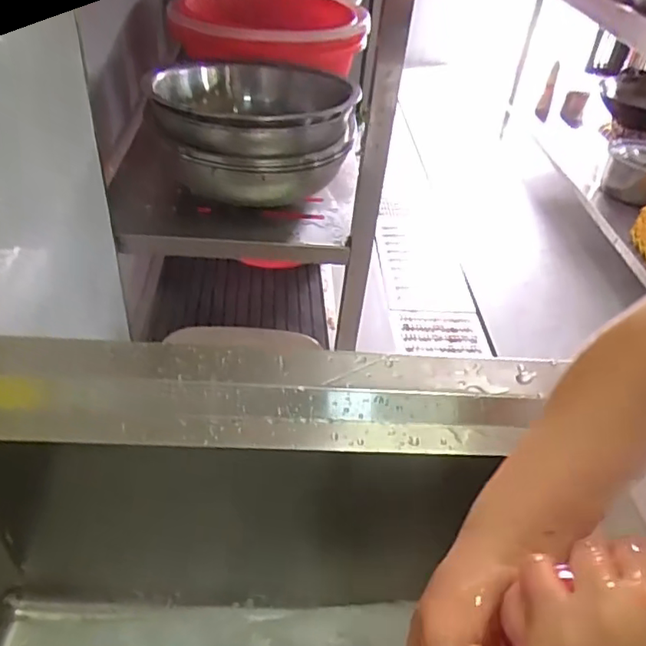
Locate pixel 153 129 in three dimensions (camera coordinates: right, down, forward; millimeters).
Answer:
(-280, -320, 959)

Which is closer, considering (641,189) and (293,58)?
(293,58)

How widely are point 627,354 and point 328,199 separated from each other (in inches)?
33.08

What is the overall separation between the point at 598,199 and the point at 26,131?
6.750ft

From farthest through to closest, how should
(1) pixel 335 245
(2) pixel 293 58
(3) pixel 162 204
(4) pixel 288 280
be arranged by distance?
1. (4) pixel 288 280
2. (2) pixel 293 58
3. (3) pixel 162 204
4. (1) pixel 335 245

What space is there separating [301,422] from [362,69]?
1.290 m

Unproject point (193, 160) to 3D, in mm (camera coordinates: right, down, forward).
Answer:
(-209, -262, 938)

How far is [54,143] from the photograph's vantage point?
2.669ft

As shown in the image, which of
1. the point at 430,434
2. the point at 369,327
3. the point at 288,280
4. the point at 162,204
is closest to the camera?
the point at 430,434

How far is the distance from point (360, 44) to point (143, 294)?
0.778 meters

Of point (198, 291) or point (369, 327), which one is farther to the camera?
point (369, 327)

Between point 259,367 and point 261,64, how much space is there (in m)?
0.860

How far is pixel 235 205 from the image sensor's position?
40.99 inches

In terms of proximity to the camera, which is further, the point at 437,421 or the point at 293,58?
the point at 293,58

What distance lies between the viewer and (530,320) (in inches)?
75.21

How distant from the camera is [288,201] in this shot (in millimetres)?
1044

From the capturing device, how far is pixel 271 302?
1467mm

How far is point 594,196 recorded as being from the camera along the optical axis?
2.237 meters

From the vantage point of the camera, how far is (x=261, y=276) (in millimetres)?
1422

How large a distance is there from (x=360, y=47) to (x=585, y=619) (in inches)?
54.05

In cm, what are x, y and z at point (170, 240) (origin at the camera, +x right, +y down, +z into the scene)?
(-25.1, -13.6, 95.6)

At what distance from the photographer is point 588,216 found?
2161 millimetres

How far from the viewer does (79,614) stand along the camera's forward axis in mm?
607
